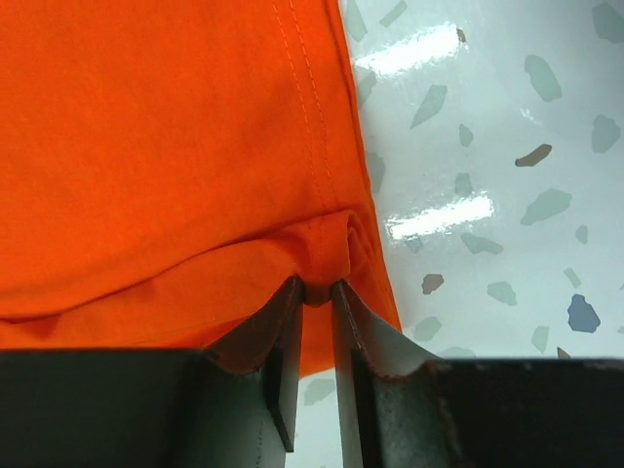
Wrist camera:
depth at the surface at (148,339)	17.0 centimeters
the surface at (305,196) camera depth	15.2 centimeters
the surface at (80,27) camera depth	13.9 centimeters
